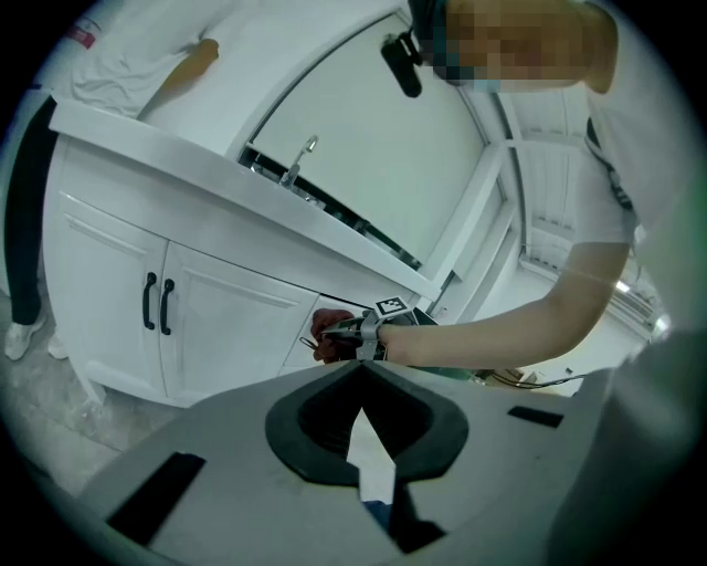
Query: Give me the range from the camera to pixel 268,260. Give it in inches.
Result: About 10.4 in.
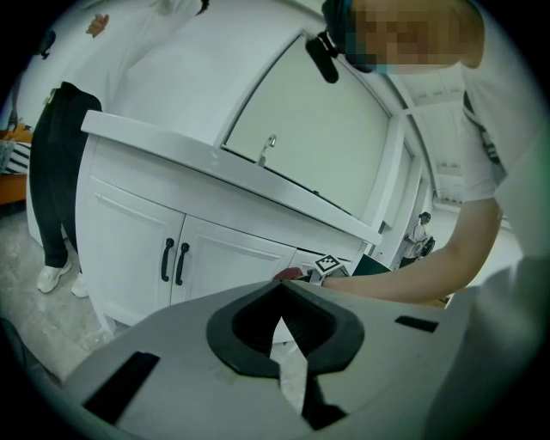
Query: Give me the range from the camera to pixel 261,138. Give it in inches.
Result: About 32.4 in.
